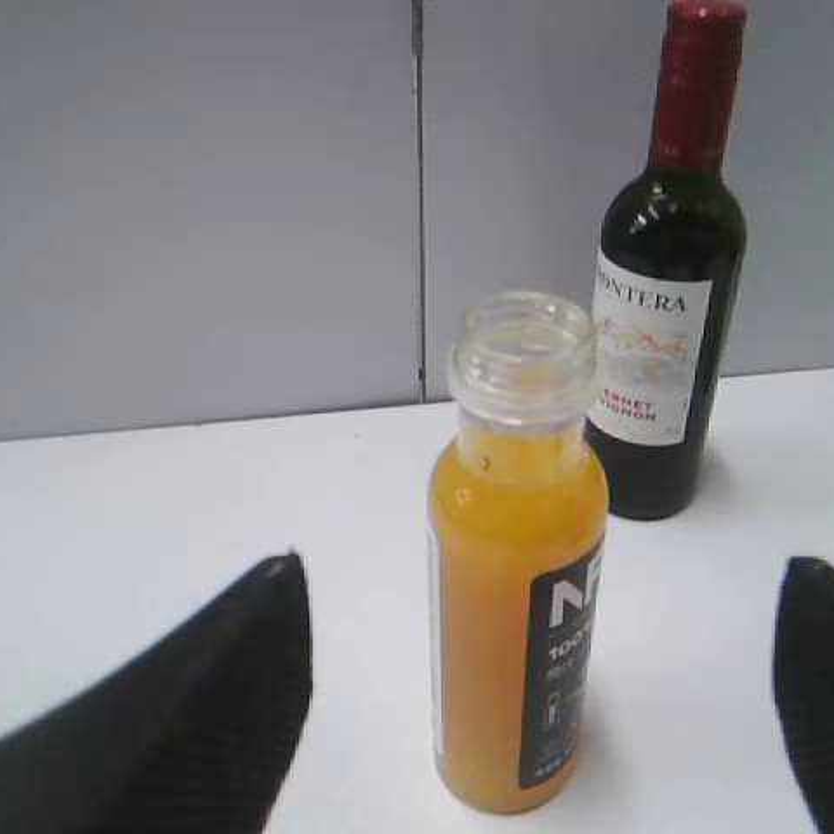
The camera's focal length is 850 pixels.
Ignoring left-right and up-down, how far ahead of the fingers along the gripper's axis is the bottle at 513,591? Around 8.2 centimetres forward.
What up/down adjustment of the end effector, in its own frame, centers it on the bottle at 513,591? Go 4.9 centimetres down.
